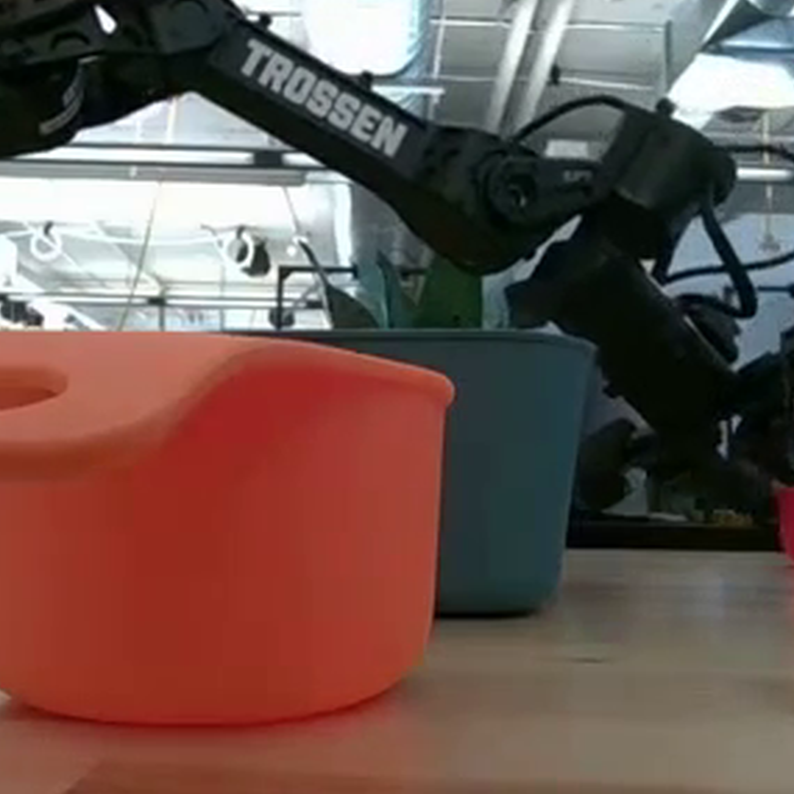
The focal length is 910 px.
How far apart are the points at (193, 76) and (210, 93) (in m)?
0.013
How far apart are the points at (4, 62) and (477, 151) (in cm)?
22.6
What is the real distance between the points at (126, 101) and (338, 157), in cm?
11.8
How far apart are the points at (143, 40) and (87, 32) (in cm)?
2.8
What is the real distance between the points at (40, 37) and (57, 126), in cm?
5.6
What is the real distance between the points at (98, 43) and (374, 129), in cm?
13.7
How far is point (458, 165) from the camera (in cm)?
46.4
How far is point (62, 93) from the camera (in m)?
0.436
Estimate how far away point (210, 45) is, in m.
0.451
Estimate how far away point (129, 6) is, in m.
0.433
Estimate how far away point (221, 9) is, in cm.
45.4
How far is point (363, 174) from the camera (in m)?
0.489
